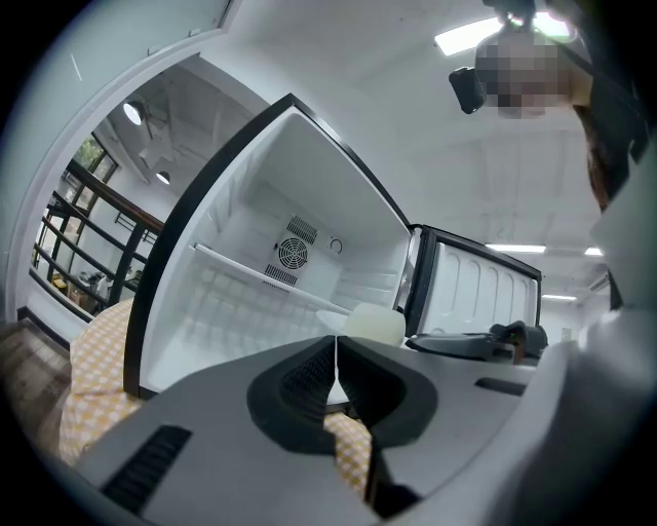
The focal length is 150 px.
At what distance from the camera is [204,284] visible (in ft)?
0.919

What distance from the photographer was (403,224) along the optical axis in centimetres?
35.0

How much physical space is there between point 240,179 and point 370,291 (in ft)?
1.163

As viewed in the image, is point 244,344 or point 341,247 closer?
point 244,344

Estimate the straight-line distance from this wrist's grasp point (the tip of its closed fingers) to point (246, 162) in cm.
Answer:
21.6

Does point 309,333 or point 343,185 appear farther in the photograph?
point 309,333

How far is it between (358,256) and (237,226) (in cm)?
33.9

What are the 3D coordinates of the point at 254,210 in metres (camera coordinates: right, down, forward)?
(-0.182, -0.125, 0.339)

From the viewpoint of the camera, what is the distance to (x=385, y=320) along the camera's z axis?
155mm

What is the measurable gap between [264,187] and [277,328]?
0.365 metres

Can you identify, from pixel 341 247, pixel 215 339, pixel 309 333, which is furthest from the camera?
pixel 341 247

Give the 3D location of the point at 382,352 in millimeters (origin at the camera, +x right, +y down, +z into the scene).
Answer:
(30, 53, 80)

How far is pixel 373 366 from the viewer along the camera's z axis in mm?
70

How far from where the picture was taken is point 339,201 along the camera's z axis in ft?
1.153

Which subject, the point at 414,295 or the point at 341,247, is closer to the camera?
the point at 414,295

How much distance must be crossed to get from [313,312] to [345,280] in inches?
5.29

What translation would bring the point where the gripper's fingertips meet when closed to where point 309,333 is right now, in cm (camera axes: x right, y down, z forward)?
(-7.0, 15.8, 32.7)

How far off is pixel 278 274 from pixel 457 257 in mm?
440

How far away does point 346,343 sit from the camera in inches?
3.71

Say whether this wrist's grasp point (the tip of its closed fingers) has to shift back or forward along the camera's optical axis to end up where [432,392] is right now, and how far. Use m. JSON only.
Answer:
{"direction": "back", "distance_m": 0.069}

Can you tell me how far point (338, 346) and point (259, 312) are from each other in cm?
31.9

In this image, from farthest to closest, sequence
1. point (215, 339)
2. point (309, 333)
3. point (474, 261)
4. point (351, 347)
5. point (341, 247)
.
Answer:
point (341, 247)
point (309, 333)
point (474, 261)
point (215, 339)
point (351, 347)

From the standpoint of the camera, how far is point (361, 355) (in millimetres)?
79

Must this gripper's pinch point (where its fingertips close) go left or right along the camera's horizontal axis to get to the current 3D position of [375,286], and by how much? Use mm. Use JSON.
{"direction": "right", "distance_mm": 105}

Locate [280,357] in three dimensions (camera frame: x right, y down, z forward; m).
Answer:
(-0.027, 0.052, 0.076)

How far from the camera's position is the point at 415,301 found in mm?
294

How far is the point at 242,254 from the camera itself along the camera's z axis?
32.6 cm
